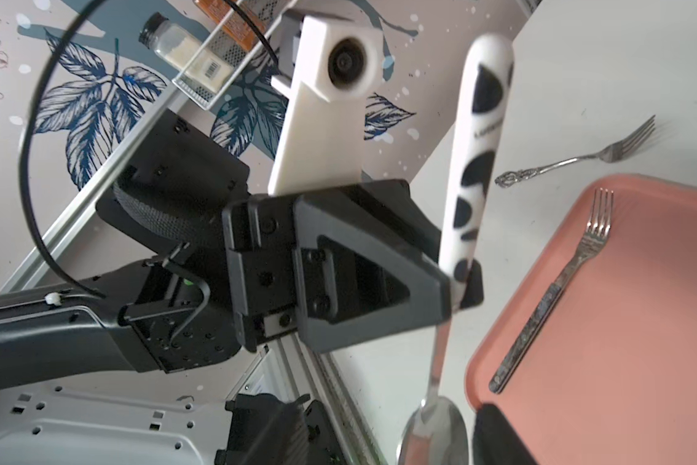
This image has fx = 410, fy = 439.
Please estimate the fingertips' distance from the fork @ <595, 235>. Measure in mm.
=> 387 millimetres
